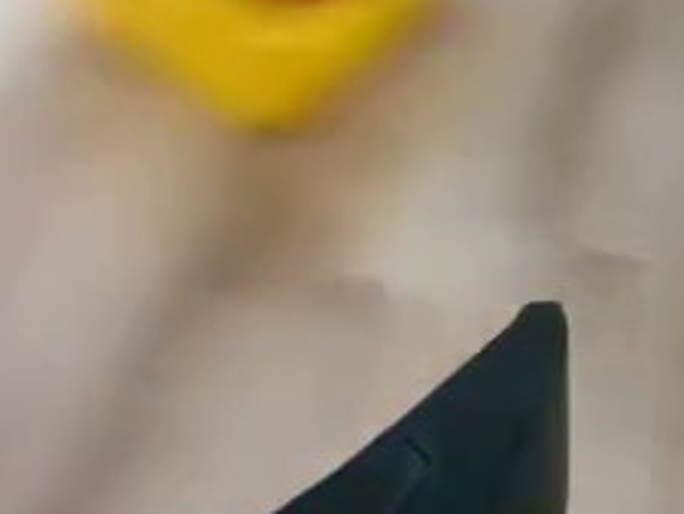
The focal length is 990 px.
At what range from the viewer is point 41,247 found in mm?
311

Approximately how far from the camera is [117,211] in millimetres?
322

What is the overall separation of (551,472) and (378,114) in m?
0.278

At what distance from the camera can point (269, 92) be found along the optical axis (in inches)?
13.39

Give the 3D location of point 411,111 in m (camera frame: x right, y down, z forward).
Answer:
(0.026, -0.053, 0.361)

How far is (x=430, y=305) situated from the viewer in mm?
309

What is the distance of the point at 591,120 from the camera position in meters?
0.367

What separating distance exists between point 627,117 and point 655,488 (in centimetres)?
15.5

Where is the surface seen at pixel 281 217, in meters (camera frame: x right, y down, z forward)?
(-0.017, -0.013, 0.326)

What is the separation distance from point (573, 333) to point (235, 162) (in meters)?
0.123

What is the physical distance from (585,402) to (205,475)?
0.108 m

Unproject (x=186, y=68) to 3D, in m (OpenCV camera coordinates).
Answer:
(-0.050, -0.064, 0.349)

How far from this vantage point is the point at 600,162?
0.354 m

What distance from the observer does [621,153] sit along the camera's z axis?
359 mm

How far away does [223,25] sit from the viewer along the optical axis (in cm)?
32.5

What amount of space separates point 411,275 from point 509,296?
0.032m

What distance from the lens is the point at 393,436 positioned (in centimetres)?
7.8

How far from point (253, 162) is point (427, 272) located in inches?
2.71
